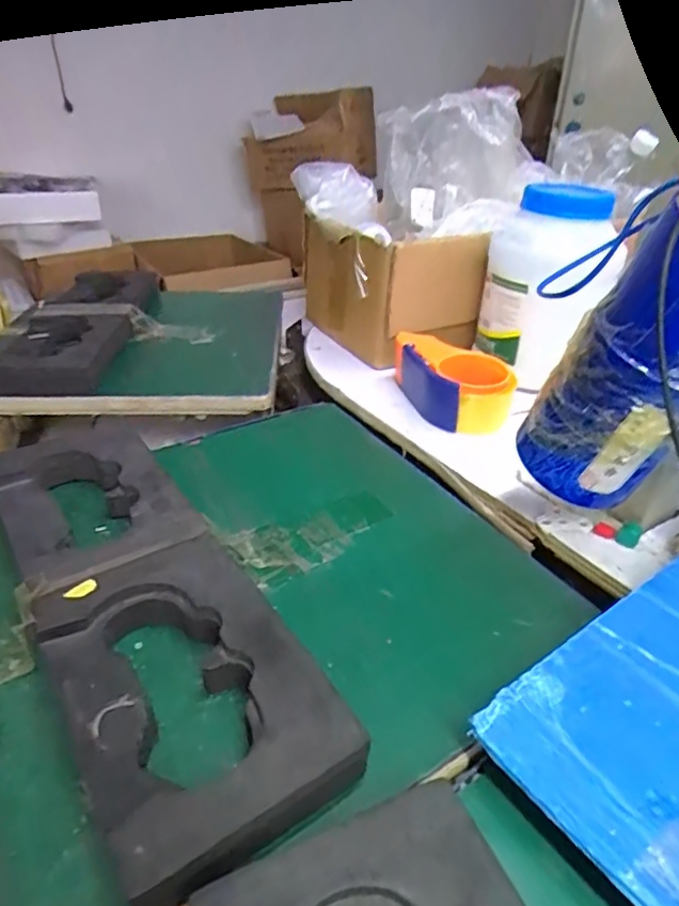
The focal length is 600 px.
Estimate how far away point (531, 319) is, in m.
0.60
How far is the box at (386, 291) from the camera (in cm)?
78.0
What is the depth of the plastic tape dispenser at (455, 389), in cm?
65.1
